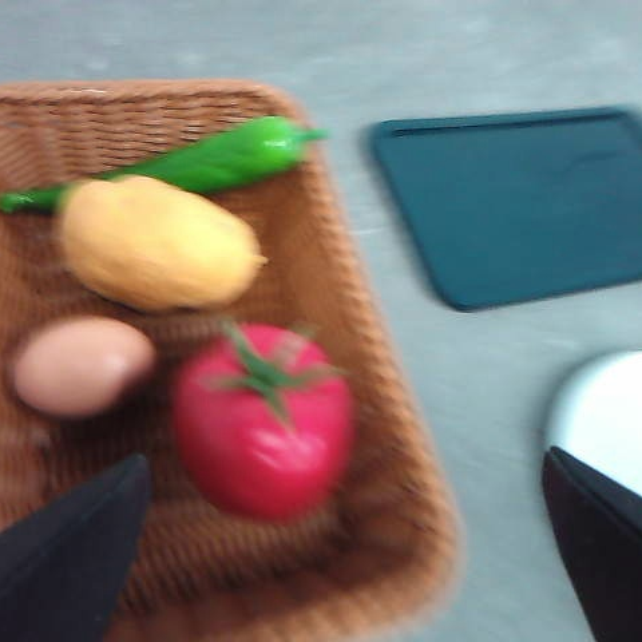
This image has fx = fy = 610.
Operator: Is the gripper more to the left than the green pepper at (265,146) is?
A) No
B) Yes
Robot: A
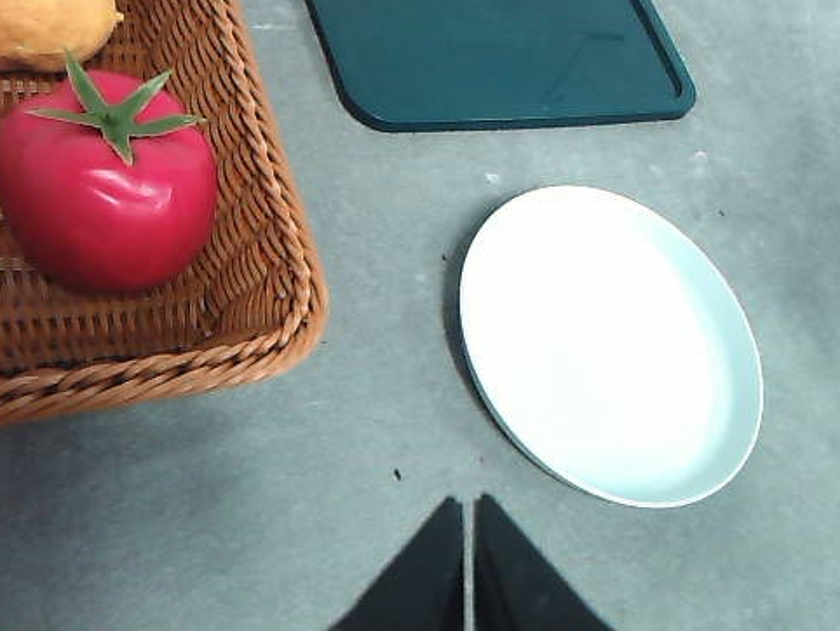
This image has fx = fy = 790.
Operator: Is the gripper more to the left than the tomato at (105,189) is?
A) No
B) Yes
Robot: A
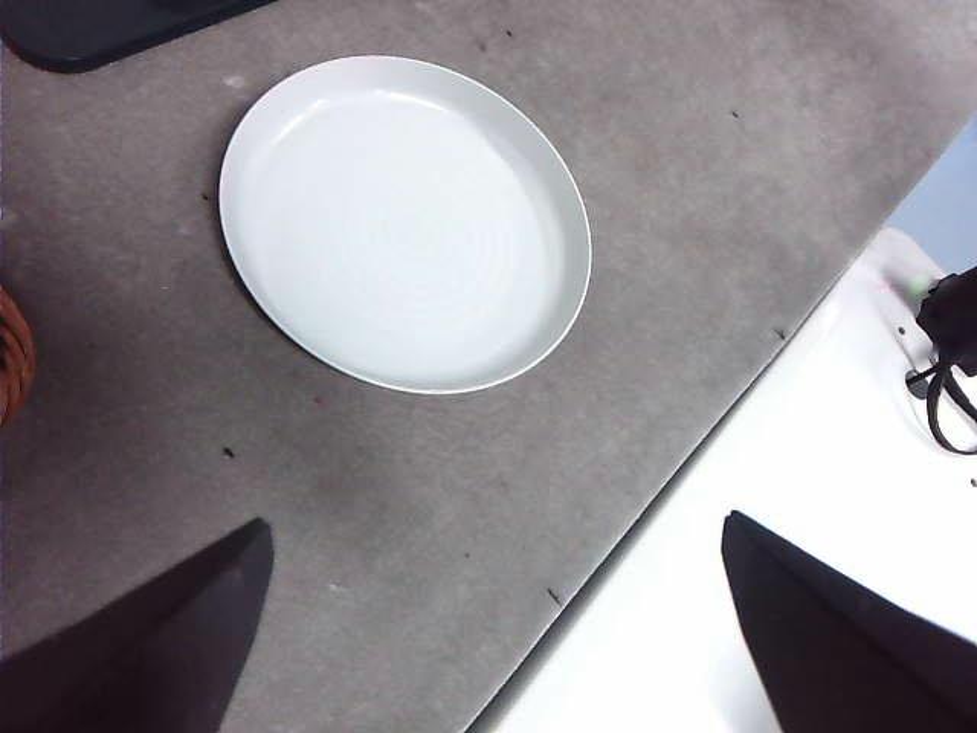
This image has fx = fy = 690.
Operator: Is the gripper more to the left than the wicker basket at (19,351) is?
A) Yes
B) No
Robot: B
